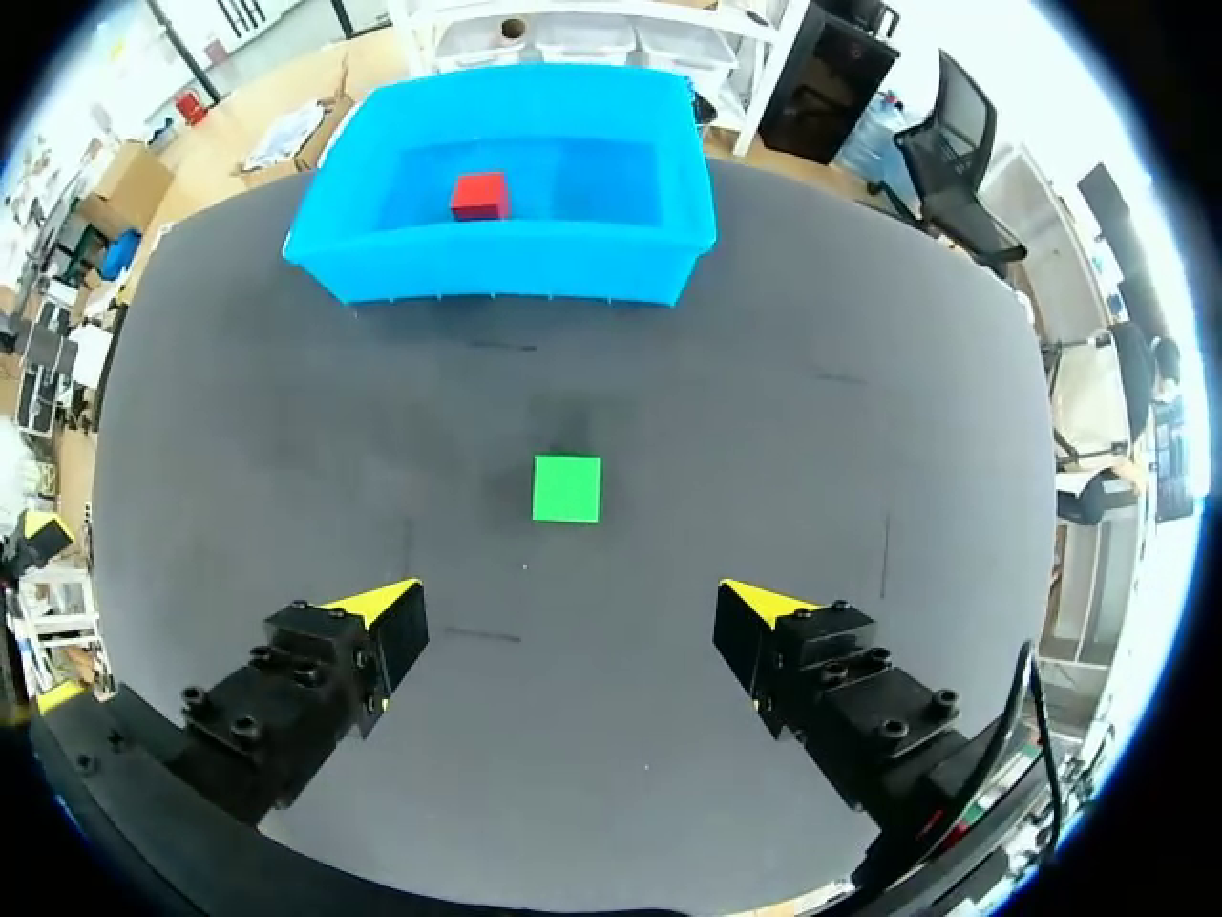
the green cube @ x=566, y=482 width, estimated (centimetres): 2.9
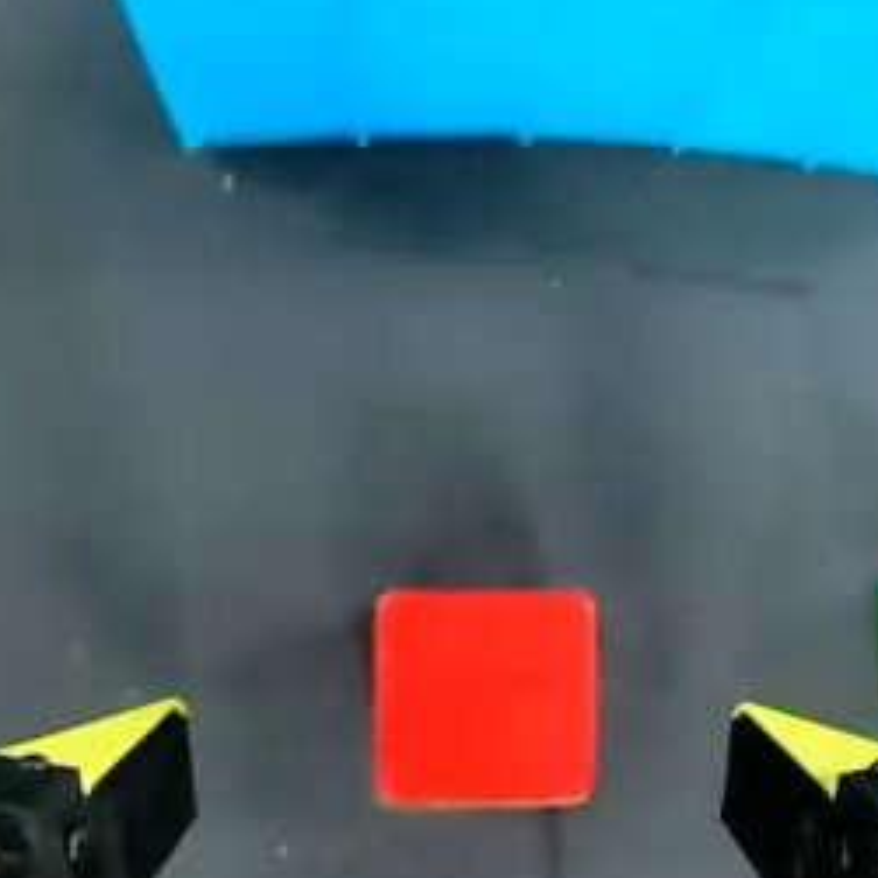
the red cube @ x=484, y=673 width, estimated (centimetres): 2.9
